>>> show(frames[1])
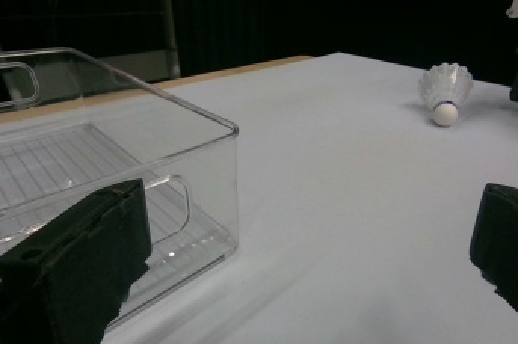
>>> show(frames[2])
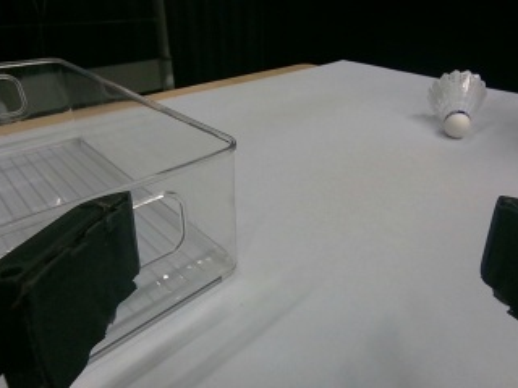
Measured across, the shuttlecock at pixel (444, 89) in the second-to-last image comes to 2.3 inches.
